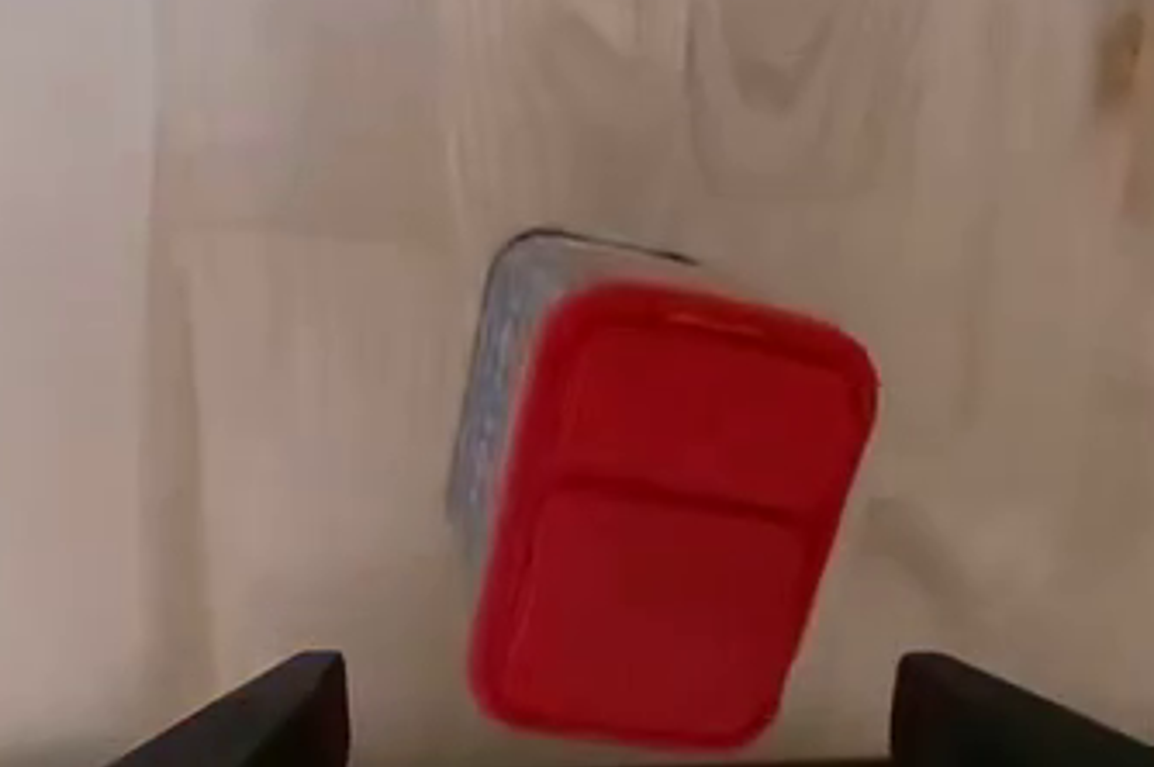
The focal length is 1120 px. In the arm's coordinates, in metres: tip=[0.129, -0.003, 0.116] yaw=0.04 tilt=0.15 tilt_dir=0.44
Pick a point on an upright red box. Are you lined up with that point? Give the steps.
Upright red box: at (654, 509)
Going straight down, the gripper lands at: (554, 584)
Offset right in the image ≈ 0.012 m
Offset up in the image ≈ 0.010 m
Image right, in the arm's axes = (cos(yaw), sin(yaw)) = (cos(0.04), sin(0.04)) = (0.999, 0.040)
Image up, in the arm's axes = (-sin(yaw), cos(yaw)) = (-0.040, 0.999)
Move = offset right * image right + offset up * image up = 0.012 * (0.999, 0.040) + 0.010 * (-0.040, 0.999) = (0.012, 0.010) m
New position = tip + move = (0.129, -0.003) + (0.012, 0.010) = (0.141, 0.007) m
Length of the move = sqrt(0.012^2 + 0.010^2) = 0.016 m
Lined up (within 0.02 m)? 0.016 < 0.02, so yes
